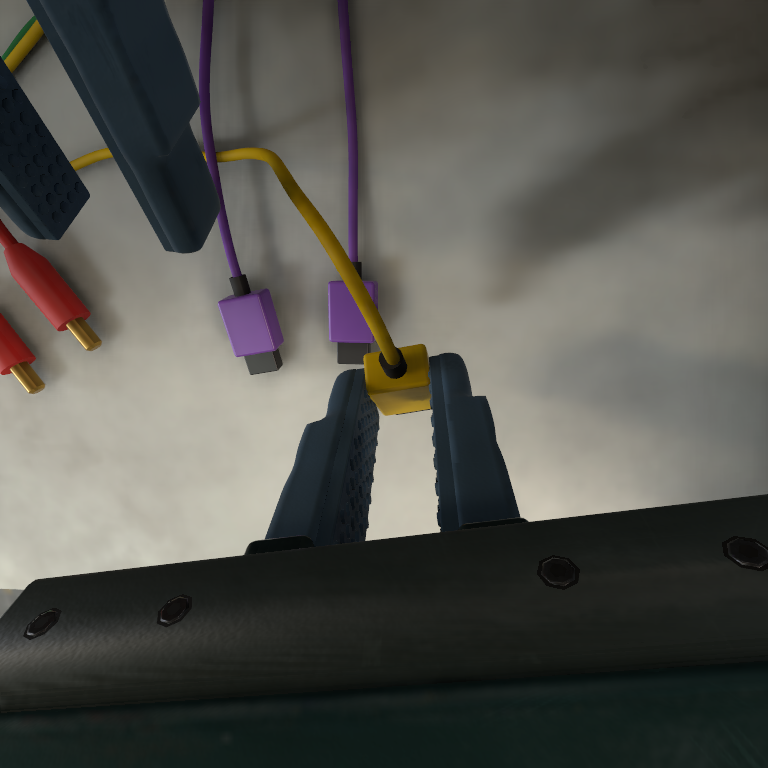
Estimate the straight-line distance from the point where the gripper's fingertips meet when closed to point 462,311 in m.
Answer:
0.07

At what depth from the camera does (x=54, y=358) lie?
0.766ft

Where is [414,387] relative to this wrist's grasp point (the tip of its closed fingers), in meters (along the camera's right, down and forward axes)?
(0.003, 0.000, -0.013)

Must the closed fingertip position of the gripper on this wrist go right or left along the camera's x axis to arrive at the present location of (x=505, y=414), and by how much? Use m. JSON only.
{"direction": "right", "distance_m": 0.050}

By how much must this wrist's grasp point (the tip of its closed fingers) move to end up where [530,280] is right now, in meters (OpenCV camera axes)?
(0.056, -0.046, 0.046)

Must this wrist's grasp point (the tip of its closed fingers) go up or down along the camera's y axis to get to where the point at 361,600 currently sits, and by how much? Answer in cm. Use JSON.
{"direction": "down", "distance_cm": 2.6}

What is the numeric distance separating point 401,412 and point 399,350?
0.03 m

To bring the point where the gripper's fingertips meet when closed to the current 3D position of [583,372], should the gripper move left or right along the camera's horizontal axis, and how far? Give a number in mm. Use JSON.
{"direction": "right", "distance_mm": 82}

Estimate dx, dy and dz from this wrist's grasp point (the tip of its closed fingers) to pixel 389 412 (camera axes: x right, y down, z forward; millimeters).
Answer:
(-4, 9, 7)

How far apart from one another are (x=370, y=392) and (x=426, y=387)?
0.02 m

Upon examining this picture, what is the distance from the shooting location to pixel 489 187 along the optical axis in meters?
0.19

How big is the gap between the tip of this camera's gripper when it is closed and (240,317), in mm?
89

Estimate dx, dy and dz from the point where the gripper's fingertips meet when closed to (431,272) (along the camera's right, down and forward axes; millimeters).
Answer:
(14, -50, 50)

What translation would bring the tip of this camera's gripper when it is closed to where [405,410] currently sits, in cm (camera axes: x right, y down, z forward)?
(0.1, 0.8, 0.7)

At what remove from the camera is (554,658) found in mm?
47

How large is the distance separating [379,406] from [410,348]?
0.075ft

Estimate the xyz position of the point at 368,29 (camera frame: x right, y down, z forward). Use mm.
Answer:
(-6, -140, 183)

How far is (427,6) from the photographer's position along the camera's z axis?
179 mm

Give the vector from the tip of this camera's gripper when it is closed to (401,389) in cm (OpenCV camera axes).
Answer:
(-0.1, 0.0, -1.3)

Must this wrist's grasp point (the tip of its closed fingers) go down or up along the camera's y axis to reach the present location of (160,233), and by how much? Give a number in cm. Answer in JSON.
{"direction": "up", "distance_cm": 4.0}
